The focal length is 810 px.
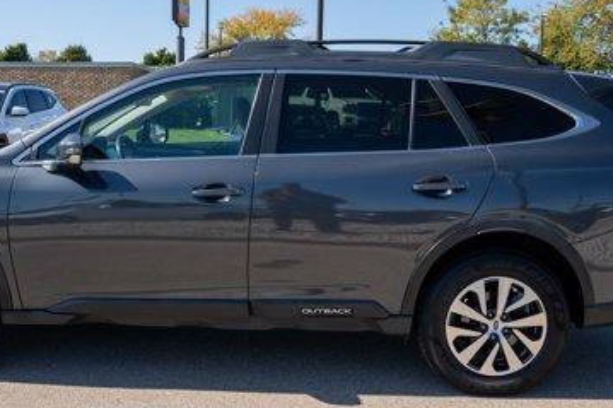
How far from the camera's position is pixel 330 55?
15.4 ft

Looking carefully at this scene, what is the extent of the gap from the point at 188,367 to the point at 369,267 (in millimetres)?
1254

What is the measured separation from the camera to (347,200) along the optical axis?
4.27 m

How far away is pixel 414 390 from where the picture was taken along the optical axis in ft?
14.7

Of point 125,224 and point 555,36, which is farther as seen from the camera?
point 555,36

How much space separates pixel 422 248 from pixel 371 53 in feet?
4.04

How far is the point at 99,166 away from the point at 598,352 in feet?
10.9

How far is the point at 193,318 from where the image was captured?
14.3 feet

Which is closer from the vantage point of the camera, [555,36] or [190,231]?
[190,231]

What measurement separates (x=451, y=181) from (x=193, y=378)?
179 cm

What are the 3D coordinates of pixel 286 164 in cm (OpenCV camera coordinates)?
(-11, -21, 433)

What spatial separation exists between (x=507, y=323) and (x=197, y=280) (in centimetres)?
167

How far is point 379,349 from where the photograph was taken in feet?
17.0

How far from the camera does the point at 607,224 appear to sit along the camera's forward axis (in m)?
4.35

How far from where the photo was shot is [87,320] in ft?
14.5

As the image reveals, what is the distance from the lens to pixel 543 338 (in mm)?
4397

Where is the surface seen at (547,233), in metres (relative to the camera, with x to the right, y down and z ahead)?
(1.26, 0.15, 4.33)

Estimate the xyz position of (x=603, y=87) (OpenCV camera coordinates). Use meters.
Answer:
(1.67, -0.65, 4.62)

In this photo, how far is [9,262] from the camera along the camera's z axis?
4.34 meters

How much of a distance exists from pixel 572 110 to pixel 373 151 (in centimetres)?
114

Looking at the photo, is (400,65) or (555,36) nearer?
(400,65)
